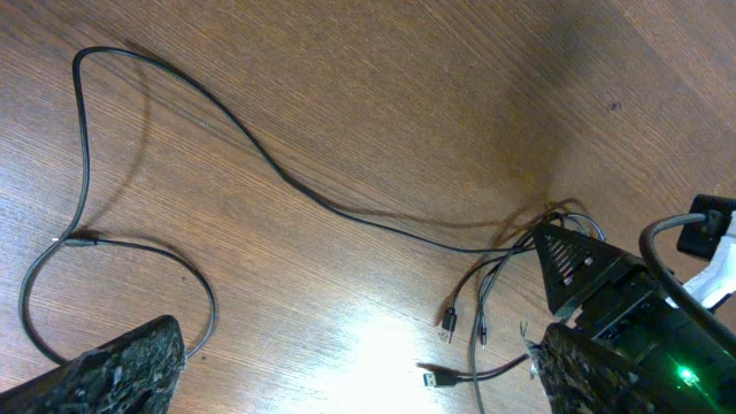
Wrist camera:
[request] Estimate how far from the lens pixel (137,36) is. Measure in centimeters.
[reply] Estimated at 25.0 cm.
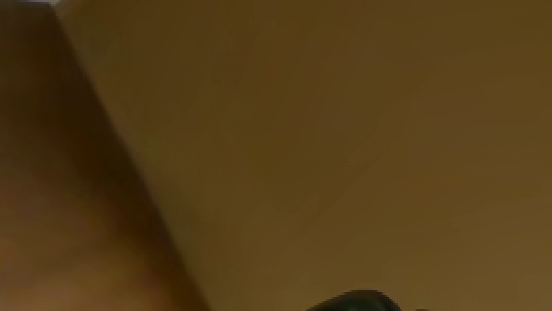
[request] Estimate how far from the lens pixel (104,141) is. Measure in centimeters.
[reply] Estimated at 113.4 cm.
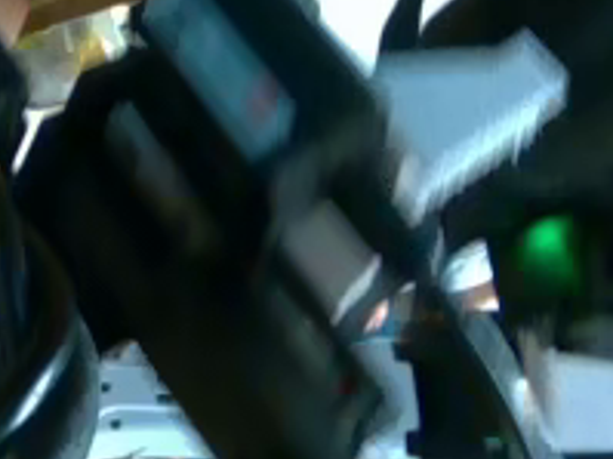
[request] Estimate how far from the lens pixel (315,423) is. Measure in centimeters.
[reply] Estimated at 19.4 cm.
